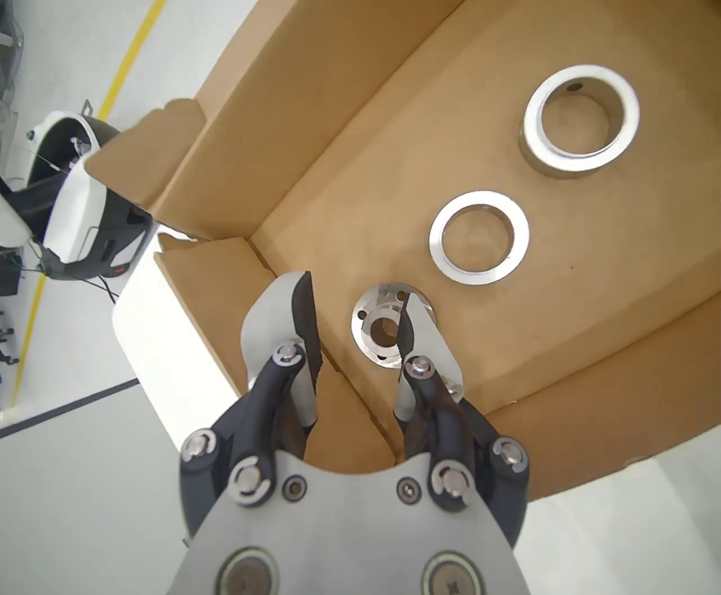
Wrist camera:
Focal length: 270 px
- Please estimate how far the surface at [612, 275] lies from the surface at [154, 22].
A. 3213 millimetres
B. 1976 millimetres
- B.
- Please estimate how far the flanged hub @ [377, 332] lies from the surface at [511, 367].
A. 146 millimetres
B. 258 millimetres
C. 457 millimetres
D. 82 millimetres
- D.
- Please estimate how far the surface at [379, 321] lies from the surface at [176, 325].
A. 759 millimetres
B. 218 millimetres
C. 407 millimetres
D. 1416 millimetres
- B.
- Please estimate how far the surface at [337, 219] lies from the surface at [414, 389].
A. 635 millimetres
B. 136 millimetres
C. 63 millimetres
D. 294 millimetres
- B.
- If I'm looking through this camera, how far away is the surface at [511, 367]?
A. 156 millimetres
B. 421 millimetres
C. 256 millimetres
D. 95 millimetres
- A.
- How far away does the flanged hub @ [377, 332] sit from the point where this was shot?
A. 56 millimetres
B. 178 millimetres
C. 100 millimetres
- B.
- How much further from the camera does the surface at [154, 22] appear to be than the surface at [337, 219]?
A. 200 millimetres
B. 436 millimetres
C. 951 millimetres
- C.
